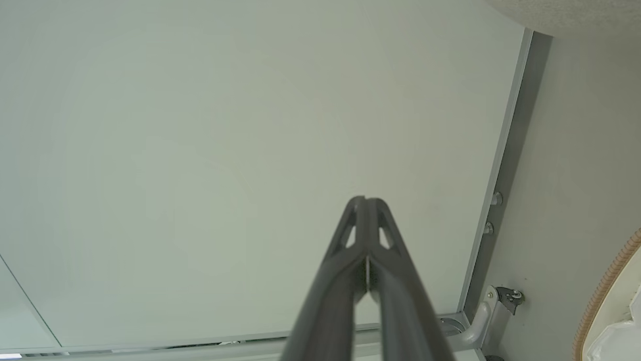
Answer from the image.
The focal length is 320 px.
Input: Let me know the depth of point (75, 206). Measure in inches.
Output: 29.5 inches.
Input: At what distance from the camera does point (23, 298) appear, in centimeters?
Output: 83.5 centimeters.
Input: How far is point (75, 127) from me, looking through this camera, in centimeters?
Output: 66.3 centimeters.
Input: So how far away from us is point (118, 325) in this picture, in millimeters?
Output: 934 millimeters.
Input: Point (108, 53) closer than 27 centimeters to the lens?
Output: Nope.
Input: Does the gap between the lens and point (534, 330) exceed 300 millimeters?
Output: Yep.
